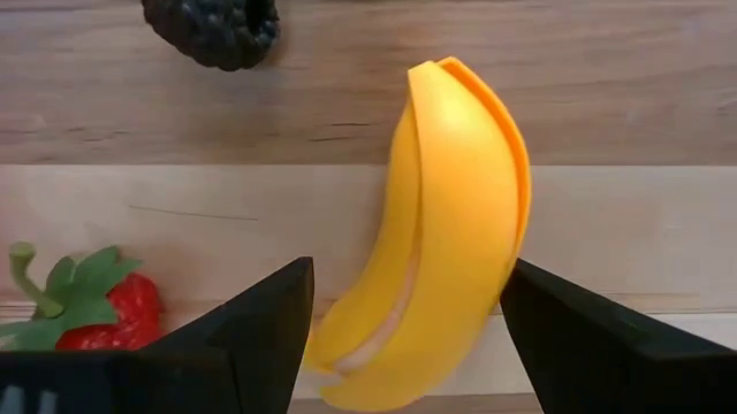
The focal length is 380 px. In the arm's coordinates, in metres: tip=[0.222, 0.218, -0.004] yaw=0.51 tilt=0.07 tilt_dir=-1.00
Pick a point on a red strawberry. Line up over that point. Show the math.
Red strawberry: pixel (99, 311)
Where the gripper would land: (412, 271)
Error right in the image ~ -0.078 m
Error up in the image ~ 0.002 m
Image right, in the arm's axes = (cos(yaw), sin(yaw)) = (cos(0.51), sin(0.51)) = (0.873, 0.488)
Image up, in the arm's axes = (-sin(yaw), cos(yaw)) = (-0.488, 0.873)
Move = error right * image right + error up * image up = -0.078 * (0.873, 0.488) + 0.002 * (-0.488, 0.873) = (-0.069, -0.036) m
Target = tip + move = (0.222, 0.218) + (-0.069, -0.036) = (0.153, 0.182) m
Length of the move = sqrt((-0.069)**2 + (-0.036)**2) = 0.078 m
Lined up before the move (within 0.02 m)? 0.078 >= 0.02, so no
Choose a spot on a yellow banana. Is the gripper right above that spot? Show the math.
Yellow banana: pixel (432, 230)
Where the gripper would land: (412, 271)
Error right in the image ~ 0.001 m
Error up in the image ~ 0.024 m
Image right, in the arm's axes = (cos(yaw), sin(yaw)) = (cos(0.51), sin(0.51)) = (0.873, 0.488)
Image up, in the arm's axes = (-sin(yaw), cos(yaw)) = (-0.488, 0.873)
Move = error right * image right + error up * image up = 0.001 * (0.873, 0.488) + 0.024 * (-0.488, 0.873) = (-0.011, 0.021) m
Target = tip + move = (0.222, 0.218) + (-0.011, 0.021) = (0.211, 0.239) m
Length of the move = sqrt((-0.011)**2 + 0.021**2) = 0.024 m
Lined up (within 0.02 m)? 0.024 >= 0.02, so no
